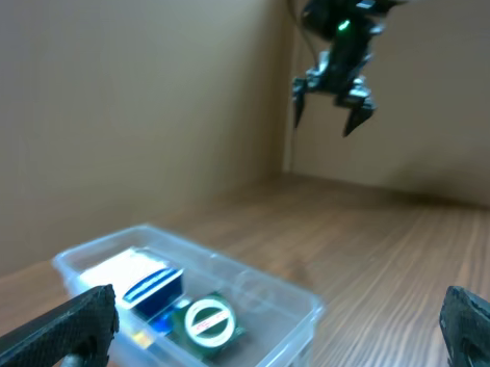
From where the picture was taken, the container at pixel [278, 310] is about 36.2 centimetres away.
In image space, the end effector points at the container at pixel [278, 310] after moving down.
